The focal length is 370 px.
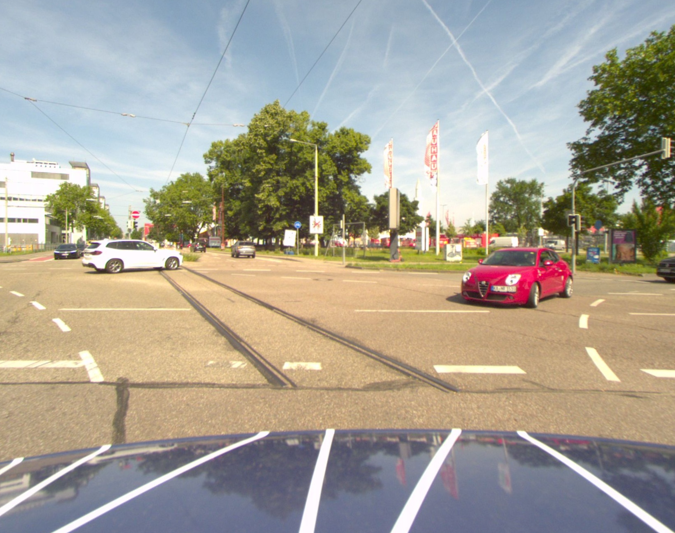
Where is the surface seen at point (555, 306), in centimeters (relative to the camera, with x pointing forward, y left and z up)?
(996, -566, -100)

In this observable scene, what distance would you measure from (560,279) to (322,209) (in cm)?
4595

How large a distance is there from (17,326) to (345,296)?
7.73 m

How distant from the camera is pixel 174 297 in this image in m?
11.0

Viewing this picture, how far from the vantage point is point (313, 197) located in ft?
177

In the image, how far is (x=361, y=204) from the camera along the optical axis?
54.1 meters

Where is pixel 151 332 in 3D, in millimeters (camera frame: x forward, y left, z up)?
(6960, 3477, -1205)

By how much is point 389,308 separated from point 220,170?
66.9 metres

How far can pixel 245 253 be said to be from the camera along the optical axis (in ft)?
112

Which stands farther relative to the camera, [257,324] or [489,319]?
[489,319]

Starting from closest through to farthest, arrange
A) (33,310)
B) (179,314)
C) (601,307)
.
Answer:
(179,314) → (33,310) → (601,307)

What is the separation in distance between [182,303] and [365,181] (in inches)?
1897

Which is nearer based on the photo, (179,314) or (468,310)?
(179,314)

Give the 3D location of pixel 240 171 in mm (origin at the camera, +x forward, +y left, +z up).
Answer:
(71645, 19188, 18691)

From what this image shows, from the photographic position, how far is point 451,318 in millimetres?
8131

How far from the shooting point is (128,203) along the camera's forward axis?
1074 inches

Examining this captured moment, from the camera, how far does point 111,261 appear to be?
1764cm

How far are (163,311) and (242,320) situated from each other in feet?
8.09

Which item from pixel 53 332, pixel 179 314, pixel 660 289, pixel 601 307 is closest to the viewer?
pixel 53 332

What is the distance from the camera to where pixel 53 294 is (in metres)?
11.6

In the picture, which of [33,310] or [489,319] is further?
[33,310]

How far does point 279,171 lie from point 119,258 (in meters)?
38.1

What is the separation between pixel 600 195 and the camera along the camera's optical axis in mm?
33402
